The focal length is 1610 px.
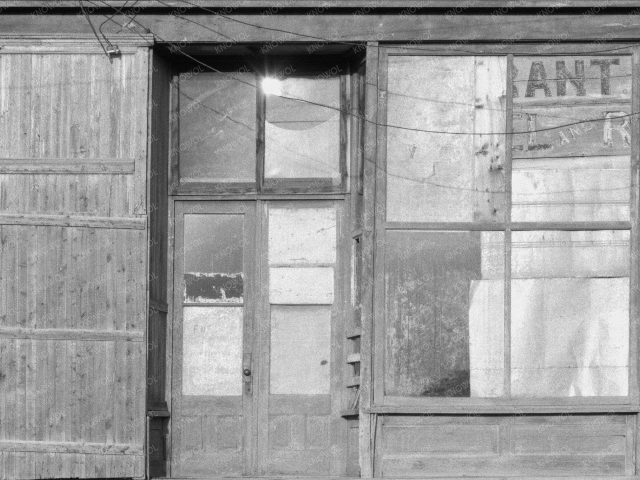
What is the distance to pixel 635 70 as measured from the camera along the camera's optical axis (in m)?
16.5

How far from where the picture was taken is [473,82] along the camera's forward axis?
16.5 metres

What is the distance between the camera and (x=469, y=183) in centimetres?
1643

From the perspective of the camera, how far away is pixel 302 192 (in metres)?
17.4

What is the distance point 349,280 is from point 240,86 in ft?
7.86

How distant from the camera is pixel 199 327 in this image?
56.8ft

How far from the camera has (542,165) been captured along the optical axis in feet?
53.9

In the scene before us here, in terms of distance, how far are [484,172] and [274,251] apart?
8.25 ft

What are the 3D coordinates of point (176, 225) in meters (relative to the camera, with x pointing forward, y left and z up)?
(17.32, 1.54, 0.16)

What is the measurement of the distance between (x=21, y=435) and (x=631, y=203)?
654 cm

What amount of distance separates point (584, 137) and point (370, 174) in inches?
86.2

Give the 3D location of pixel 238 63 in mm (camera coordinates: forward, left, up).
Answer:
(17315, 878, 1903)

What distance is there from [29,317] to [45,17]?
10.0 ft

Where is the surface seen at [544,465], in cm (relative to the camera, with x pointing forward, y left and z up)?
(1643, -223, -224)

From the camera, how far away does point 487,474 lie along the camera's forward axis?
53.7 feet

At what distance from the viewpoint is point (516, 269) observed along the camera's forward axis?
53.7 feet

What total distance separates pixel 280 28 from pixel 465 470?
4.83 meters

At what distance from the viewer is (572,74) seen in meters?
16.5
